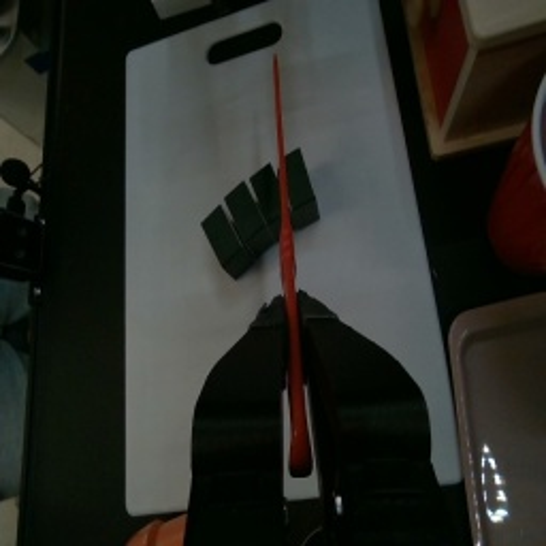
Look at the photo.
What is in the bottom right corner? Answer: It is a shiny, light-coloured tray.
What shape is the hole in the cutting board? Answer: The hole is a long oval with rounded ends.
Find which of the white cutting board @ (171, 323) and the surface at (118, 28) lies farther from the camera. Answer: The surface at (118, 28).
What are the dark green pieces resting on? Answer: The dark green pieces are on a white cutting board.
